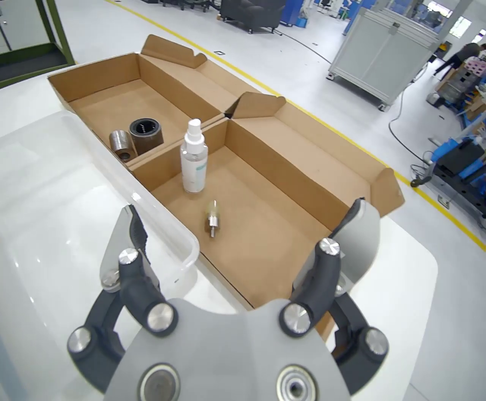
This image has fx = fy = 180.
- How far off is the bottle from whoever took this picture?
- 0.257m
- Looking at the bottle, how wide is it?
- 0.038m
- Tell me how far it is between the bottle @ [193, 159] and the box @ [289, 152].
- 0.191m
